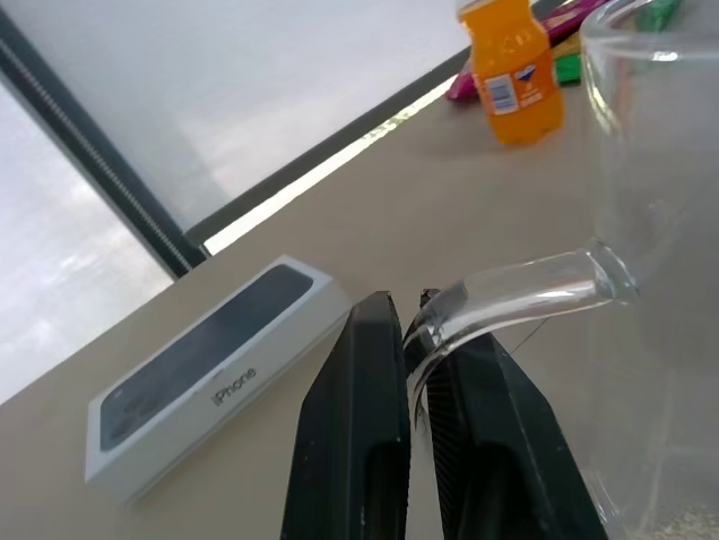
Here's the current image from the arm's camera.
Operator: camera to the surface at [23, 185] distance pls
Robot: Looks like 59.5 centimeters.
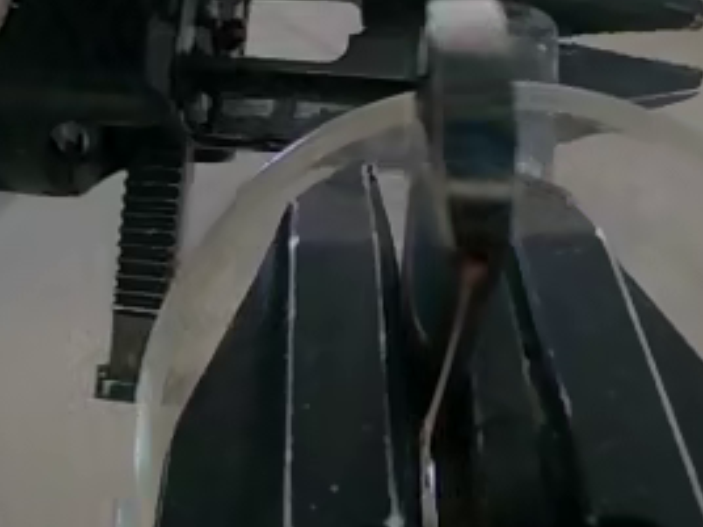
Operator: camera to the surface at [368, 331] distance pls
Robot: Looks like 6.9 centimeters.
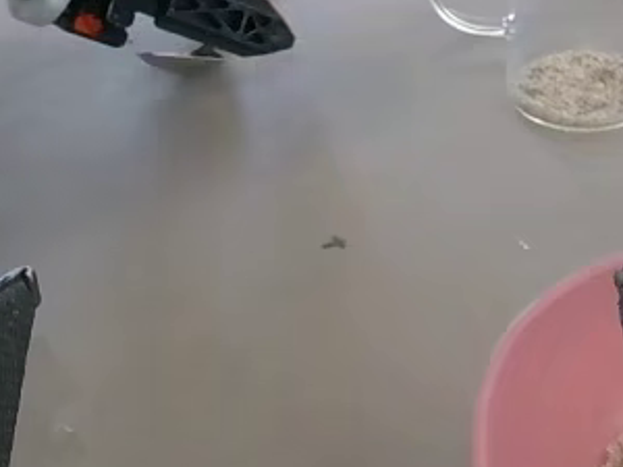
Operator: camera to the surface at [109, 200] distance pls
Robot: Looks like 34.8 centimeters.
